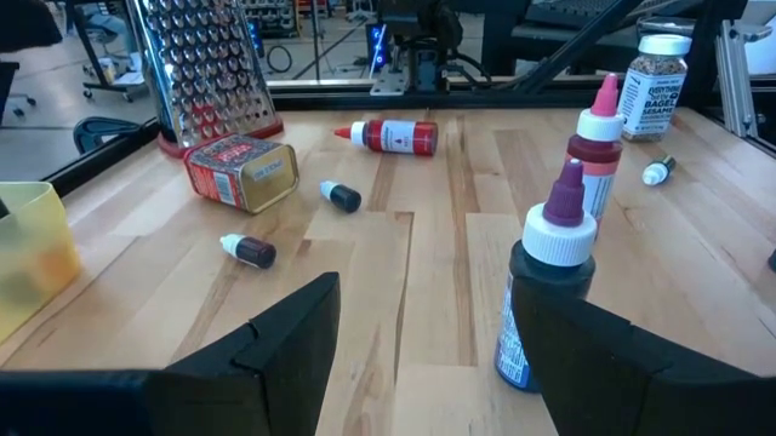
fingertip-nearest of the yellow tray @ <39, 256>, the red-filled bottle @ <594, 144>	The red-filled bottle.
